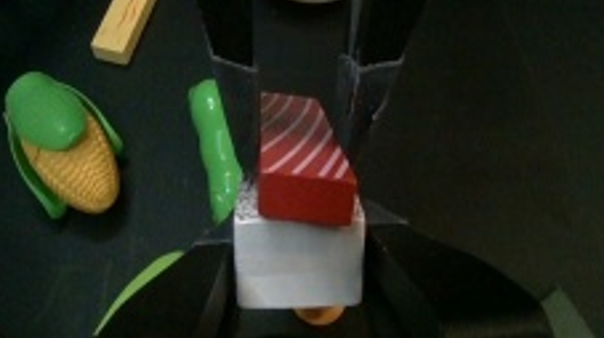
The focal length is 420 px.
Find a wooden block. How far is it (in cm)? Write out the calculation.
Location: (129, 6)
Opposite edges: (111, 1), (147, 19)
Size in the image = √((147 - 111)² + (19 - 1)²) = 40 px
Physical size ≈ 2.8 cm
Depth = focal length × physical size / size in the image = 420 × 2.8 / 40 = 29.4 cm
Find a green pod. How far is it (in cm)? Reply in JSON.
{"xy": [216, 150], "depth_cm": 23.4}
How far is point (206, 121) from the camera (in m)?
0.242
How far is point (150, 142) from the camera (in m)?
0.266
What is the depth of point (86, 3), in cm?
31.9
